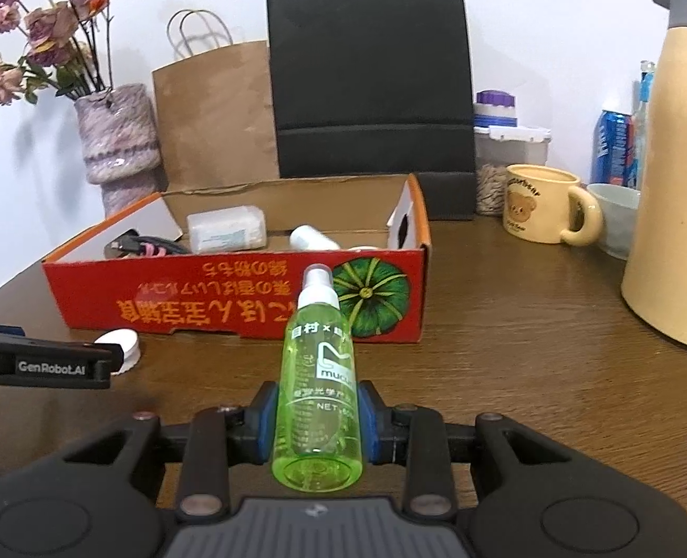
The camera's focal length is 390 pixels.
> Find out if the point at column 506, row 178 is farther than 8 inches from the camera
Yes.
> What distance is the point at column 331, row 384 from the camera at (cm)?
13.0 centimeters.
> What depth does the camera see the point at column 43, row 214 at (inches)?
27.9 inches.
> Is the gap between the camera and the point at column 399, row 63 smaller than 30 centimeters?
No.
